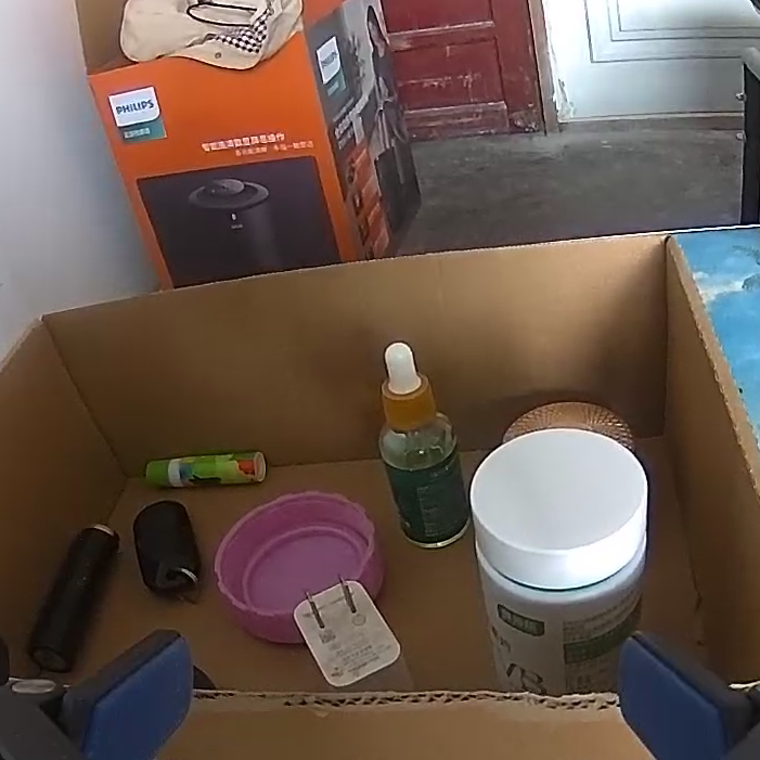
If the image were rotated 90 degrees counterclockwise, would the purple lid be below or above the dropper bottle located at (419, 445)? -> below
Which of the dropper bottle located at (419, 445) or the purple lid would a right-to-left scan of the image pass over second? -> the purple lid
